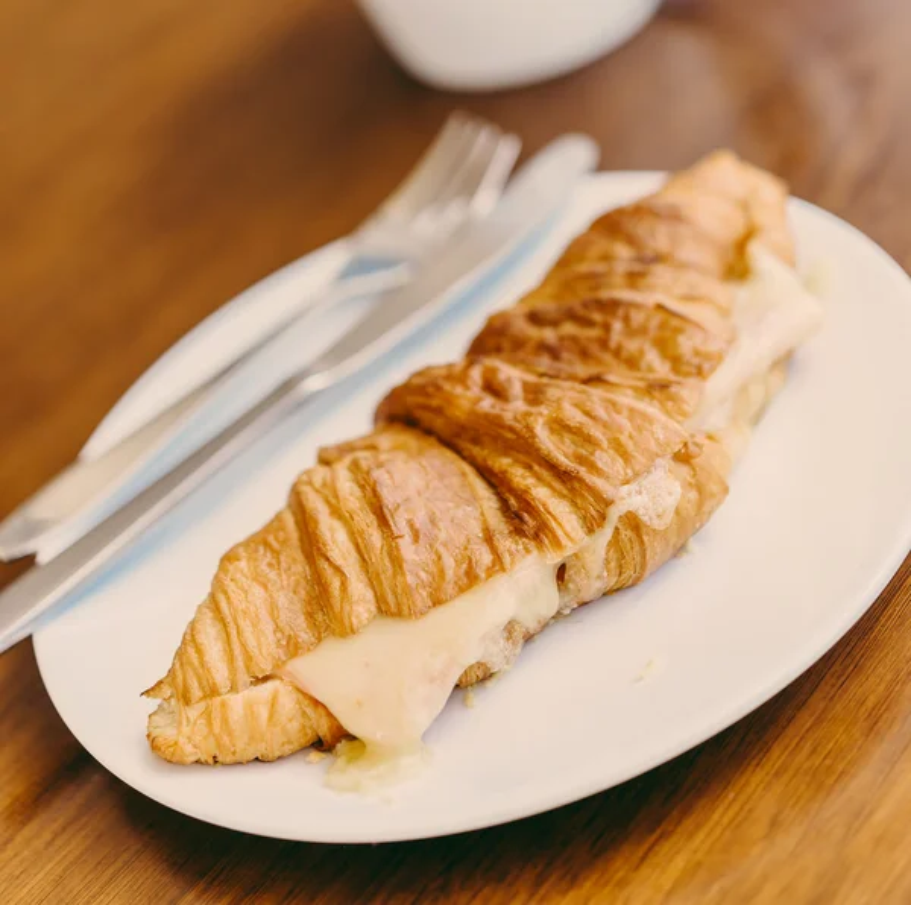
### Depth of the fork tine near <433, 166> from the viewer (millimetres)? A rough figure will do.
524

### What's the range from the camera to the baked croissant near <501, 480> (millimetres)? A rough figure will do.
361

